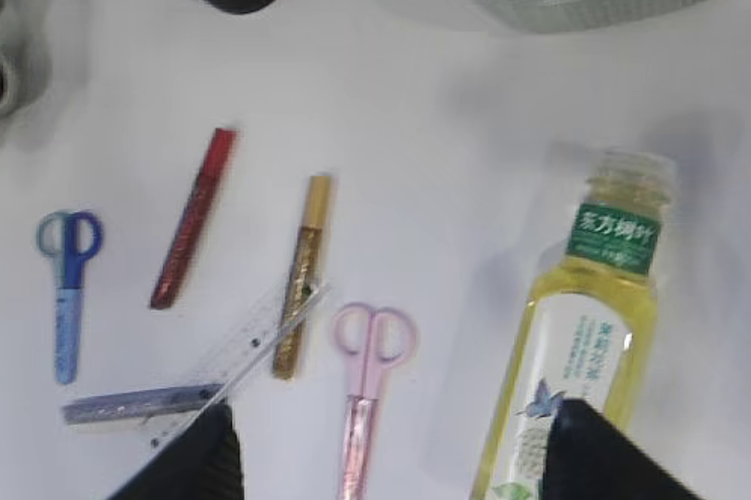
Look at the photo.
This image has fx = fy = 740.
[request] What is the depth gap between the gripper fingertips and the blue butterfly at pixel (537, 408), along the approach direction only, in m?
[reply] 0.189 metres
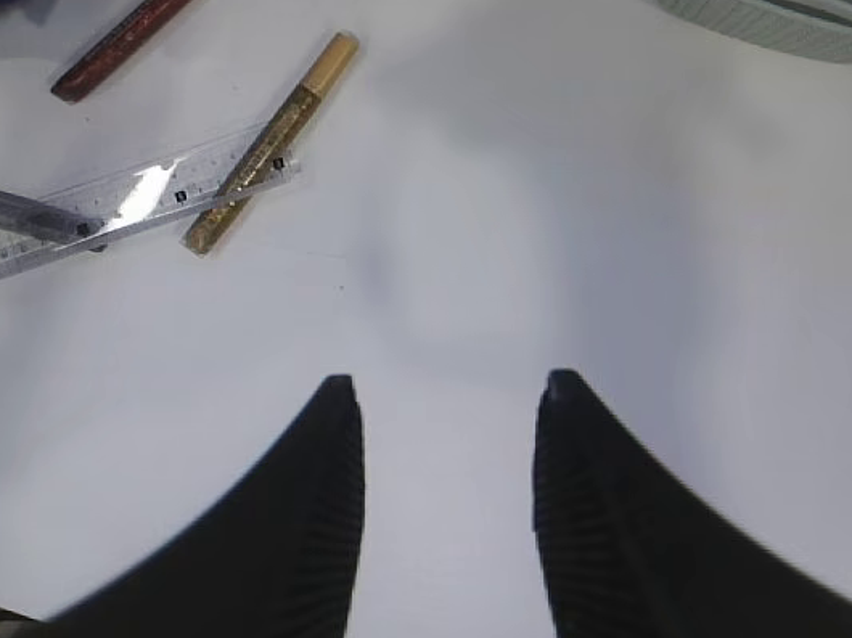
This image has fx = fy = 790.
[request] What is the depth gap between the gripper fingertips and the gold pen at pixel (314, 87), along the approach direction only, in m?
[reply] 0.284 metres
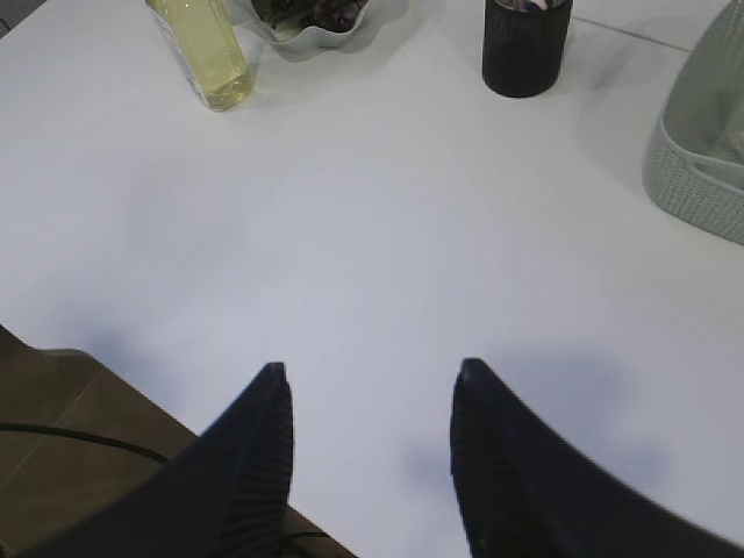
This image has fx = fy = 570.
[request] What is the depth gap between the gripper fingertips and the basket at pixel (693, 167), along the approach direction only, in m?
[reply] 0.310 metres
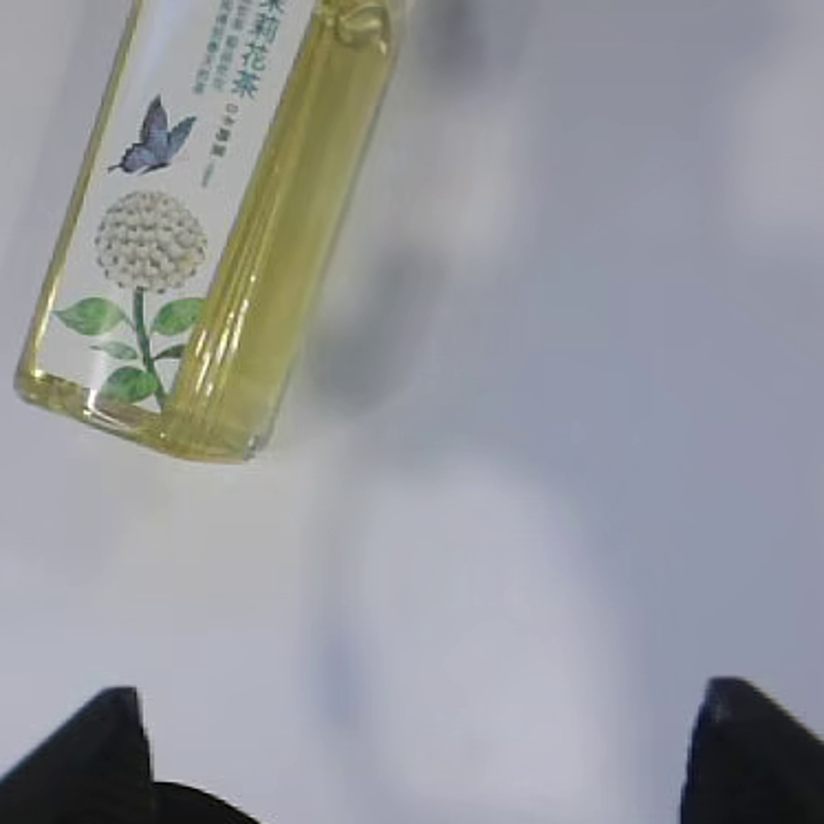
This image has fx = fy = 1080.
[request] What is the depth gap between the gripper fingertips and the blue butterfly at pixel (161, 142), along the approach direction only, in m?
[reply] 0.183 metres
